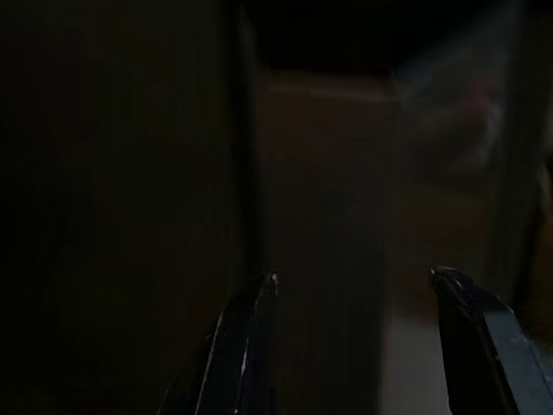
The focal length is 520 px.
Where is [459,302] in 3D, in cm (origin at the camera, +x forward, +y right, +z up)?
(9.2, 3.3, -1.7)

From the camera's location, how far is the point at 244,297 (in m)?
0.10

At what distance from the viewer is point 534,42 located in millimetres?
821

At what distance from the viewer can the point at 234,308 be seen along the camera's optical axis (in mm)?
94

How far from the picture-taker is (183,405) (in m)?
0.07

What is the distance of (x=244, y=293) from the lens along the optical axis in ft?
0.33

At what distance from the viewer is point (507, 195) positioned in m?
0.84

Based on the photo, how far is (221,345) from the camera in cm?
8.4

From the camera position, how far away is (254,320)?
9.1cm

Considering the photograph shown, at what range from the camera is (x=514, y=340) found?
0.259ft

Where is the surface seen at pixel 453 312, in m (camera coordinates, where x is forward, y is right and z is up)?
(0.093, 0.032, -0.019)
